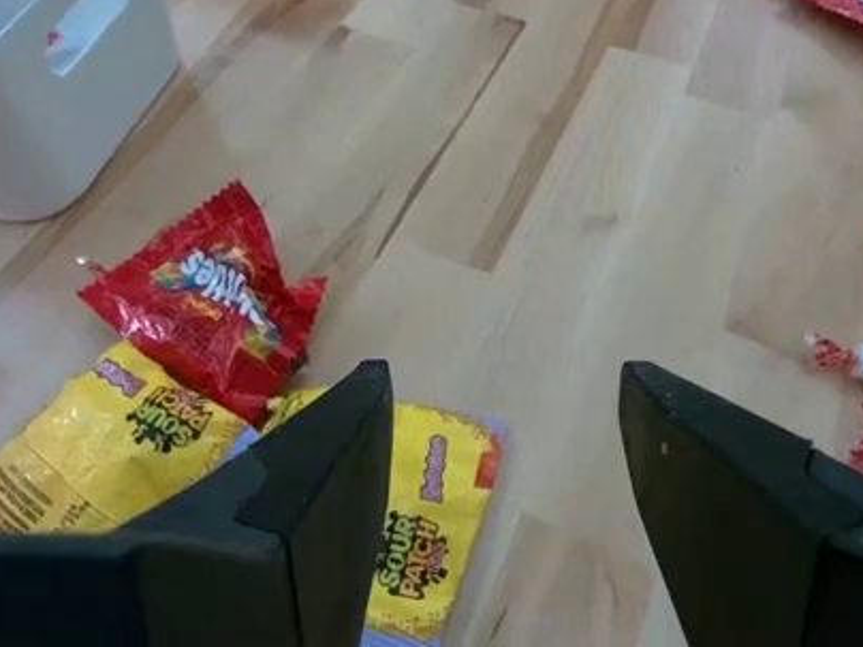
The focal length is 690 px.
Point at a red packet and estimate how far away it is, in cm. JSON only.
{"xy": [208, 295], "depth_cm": 24.2}
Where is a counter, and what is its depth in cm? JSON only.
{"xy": [612, 178], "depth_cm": 29.8}
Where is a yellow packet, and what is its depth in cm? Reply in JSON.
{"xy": [419, 517], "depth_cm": 20.8}
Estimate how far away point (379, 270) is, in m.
0.27
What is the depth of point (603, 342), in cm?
25.2
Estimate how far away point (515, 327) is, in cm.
25.5
